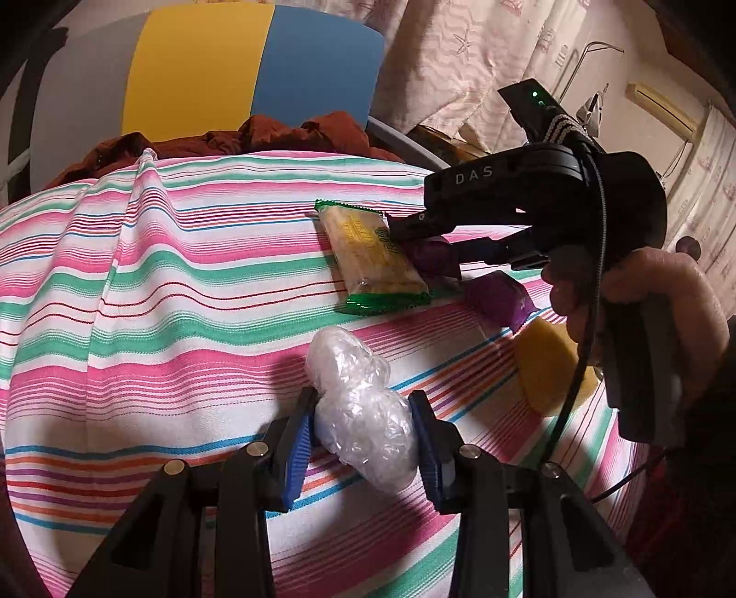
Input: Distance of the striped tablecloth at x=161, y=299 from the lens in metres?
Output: 0.112
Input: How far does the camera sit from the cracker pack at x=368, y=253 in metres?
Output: 0.177
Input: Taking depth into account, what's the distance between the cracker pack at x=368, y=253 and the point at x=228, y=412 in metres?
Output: 0.125
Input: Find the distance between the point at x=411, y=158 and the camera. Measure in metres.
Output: 0.627
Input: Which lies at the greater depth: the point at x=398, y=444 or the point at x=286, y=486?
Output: point at x=398, y=444
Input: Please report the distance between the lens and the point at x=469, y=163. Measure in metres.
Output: 0.113
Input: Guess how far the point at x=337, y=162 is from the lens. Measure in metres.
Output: 0.313
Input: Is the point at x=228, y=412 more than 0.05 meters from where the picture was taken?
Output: yes
